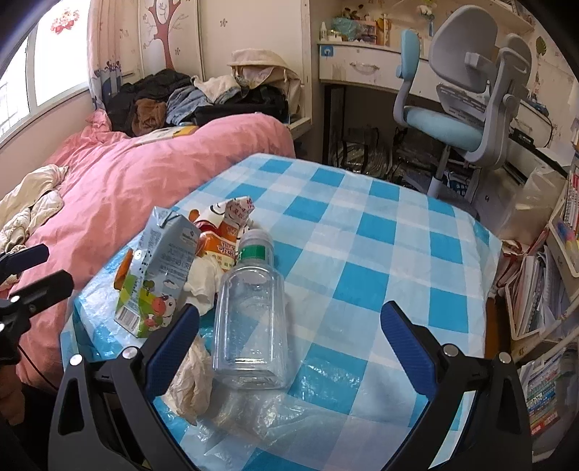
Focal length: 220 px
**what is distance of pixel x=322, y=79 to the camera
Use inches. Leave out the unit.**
31.9

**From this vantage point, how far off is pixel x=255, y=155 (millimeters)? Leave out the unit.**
496

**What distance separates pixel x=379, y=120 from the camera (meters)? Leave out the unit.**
1.231

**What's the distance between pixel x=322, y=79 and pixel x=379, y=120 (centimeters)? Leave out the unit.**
61.8

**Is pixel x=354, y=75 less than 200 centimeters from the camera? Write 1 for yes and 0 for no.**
1

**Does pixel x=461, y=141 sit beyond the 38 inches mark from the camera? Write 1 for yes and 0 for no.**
0

